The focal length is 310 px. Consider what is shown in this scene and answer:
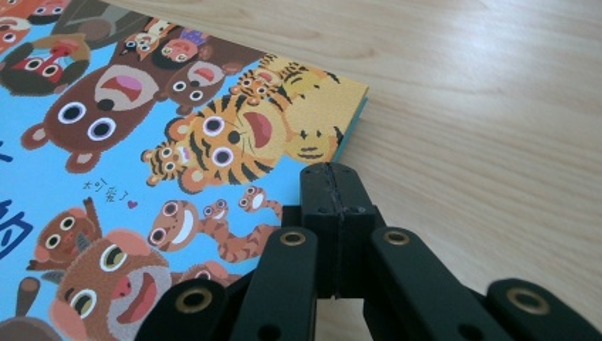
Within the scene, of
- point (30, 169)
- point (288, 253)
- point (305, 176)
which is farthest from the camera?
point (30, 169)

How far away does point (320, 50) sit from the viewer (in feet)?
0.557

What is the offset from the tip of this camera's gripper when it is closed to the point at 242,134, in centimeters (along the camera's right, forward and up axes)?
(-3.3, 1.4, 2.1)

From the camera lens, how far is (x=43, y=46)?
160mm

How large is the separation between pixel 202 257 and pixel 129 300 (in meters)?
0.022

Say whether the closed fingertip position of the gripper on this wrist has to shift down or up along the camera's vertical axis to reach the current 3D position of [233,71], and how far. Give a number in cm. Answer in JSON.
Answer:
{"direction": "up", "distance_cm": 5.0}

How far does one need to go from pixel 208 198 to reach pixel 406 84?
113 mm

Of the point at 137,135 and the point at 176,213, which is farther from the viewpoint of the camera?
the point at 137,135

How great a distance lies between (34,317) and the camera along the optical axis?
3.32 inches

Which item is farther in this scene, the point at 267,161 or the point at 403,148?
the point at 403,148

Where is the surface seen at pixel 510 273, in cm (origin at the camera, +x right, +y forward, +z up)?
(7.6, 11.1, -3.8)

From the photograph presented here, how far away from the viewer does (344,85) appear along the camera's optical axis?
12.6cm

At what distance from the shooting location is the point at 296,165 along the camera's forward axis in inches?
4.09

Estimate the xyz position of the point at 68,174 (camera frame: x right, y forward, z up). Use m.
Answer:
(-0.083, 0.110, -0.001)

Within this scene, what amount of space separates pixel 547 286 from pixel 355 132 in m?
0.092

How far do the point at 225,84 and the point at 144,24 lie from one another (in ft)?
0.237

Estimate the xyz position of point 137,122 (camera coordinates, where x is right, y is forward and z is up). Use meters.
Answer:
(-0.066, 0.124, 0.019)

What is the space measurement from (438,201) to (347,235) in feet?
0.228

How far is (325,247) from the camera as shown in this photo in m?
0.075

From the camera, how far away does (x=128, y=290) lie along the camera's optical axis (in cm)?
8.6

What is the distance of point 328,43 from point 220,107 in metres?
0.078

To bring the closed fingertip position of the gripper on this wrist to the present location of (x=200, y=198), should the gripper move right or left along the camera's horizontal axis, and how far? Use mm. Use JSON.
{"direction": "left", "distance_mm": 43}

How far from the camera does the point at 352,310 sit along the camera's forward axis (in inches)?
4.27

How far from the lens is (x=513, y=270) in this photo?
0.112m

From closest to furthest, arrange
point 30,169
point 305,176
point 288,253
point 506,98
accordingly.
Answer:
point 288,253, point 305,176, point 30,169, point 506,98

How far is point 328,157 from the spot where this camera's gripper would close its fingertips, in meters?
0.013
